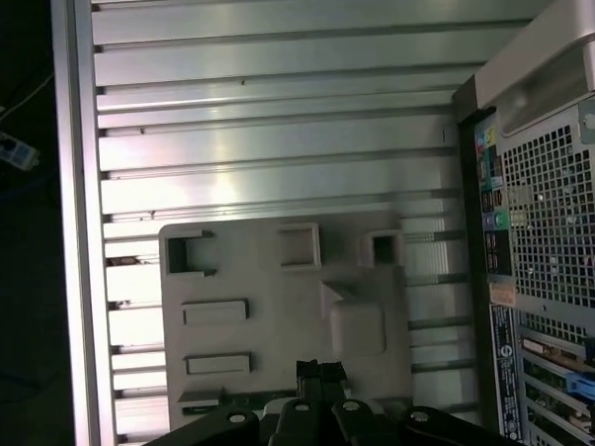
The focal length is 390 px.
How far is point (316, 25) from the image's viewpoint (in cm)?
36.9

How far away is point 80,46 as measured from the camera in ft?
1.19

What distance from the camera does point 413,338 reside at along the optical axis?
0.36 meters

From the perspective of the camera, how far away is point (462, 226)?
0.36 meters

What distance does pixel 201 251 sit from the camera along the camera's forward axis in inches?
13.75

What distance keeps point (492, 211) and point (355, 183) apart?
0.12m

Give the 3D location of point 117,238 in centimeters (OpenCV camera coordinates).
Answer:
(-16.5, 1.5, 35.5)

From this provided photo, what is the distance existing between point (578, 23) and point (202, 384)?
36.5 centimetres

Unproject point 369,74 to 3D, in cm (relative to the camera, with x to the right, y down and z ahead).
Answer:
(6.8, -14.0, 37.0)

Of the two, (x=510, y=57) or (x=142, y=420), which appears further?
(x=142, y=420)

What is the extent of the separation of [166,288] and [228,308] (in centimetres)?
6.0

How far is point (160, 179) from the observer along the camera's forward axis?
0.36 metres

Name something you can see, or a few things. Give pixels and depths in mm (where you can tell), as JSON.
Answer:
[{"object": "ribbed desk", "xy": [278, 85], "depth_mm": 366}, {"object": "green memory stick", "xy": [203, 409]}, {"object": "grey tray", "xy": [278, 294], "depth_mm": 348}]

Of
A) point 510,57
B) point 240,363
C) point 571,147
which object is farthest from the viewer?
point 240,363

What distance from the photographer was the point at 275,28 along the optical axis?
36.8 cm

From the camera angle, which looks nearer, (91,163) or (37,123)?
(91,163)

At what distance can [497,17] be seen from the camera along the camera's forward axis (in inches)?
14.63

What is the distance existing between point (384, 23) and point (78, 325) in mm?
398
